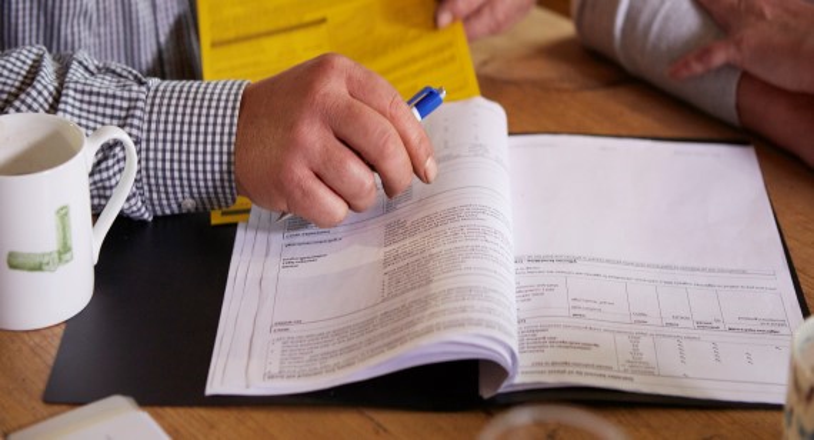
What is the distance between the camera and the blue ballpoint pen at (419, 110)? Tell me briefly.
About 1084 mm from the camera.

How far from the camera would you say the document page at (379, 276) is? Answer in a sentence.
It's roughly 978 mm from the lens.

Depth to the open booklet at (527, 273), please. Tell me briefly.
Approximately 1009 mm.

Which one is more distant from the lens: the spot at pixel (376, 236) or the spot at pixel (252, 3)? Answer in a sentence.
My answer is the spot at pixel (252, 3).

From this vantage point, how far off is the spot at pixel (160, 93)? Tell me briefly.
Depth: 1088 mm.

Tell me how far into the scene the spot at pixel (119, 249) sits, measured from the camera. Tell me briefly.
1037 mm from the camera.

